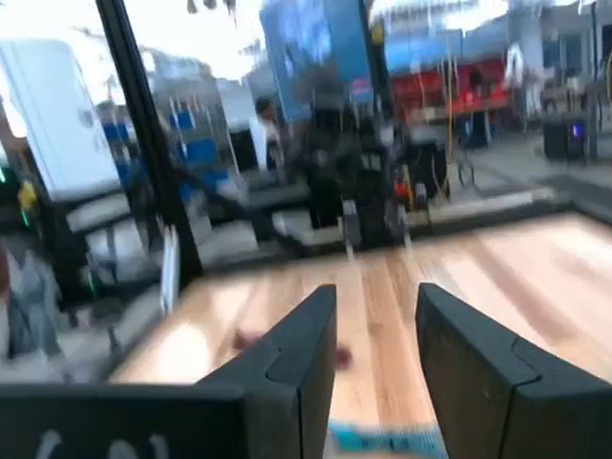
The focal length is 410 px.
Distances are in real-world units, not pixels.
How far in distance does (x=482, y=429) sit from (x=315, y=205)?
3.723ft

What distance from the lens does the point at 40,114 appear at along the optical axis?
427.2cm

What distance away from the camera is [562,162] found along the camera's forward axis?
180.51 inches

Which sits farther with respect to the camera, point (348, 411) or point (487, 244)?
point (487, 244)

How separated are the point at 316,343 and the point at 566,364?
40 mm

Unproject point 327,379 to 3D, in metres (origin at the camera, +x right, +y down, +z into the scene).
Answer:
(0.005, 0.031, 0.086)

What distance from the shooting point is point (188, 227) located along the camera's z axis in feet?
2.63

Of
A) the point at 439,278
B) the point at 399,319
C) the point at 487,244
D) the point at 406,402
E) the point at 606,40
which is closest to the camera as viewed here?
the point at 406,402

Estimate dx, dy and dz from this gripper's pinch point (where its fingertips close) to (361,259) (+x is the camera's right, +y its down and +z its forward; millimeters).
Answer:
(82, 35, 631)

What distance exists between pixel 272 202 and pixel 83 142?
163.56 inches

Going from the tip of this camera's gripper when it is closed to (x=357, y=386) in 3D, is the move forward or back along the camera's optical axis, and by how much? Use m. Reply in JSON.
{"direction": "forward", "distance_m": 0.290}

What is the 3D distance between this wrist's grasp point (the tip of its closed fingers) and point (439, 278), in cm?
51.6

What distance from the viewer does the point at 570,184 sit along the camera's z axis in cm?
382.0

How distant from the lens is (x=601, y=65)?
13.612 feet

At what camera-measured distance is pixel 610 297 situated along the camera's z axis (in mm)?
436

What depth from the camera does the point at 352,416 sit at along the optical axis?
1.185 ft

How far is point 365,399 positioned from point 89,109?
16.662 feet

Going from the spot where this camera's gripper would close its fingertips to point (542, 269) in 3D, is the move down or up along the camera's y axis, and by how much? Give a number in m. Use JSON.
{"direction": "down", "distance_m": 0.036}

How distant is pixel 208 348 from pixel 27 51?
15.916ft

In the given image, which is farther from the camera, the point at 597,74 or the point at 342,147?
the point at 597,74

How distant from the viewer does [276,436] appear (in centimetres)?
4.9

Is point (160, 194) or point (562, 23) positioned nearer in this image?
point (160, 194)

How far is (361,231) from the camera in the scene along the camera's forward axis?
2.536ft

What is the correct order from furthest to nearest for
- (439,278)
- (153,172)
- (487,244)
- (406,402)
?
(153,172)
(487,244)
(439,278)
(406,402)

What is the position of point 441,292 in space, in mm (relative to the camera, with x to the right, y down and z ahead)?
(32, 15, 95)

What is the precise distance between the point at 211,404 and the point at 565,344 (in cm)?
44.3

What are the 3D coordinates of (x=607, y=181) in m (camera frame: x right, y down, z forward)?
(2.835, -0.450, 3.641)
